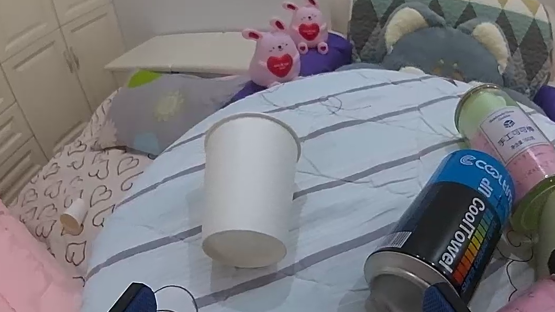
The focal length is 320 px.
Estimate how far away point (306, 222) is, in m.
0.233
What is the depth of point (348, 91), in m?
0.363
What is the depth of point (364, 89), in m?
0.367
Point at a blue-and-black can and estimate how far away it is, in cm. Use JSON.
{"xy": [446, 236], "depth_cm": 14.6}
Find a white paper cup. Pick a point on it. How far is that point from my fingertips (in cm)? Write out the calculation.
Where the fingertips would meet: at (286, 276), depth: about 13.1 cm
White paper cup: at (252, 149), depth: about 20.3 cm
Forward = object depth - fingertip depth = 20.3 - 13.1 = 7.2 cm
Right of the fingertips: about -2.2 cm
Down from the fingertips: about -6.2 cm
Total distance = sqrt(forward^2 + right^2 + down^2) = sqrt(7.2^2 + (-2.2)^2 + (-6.2)^2) = 9.8 cm
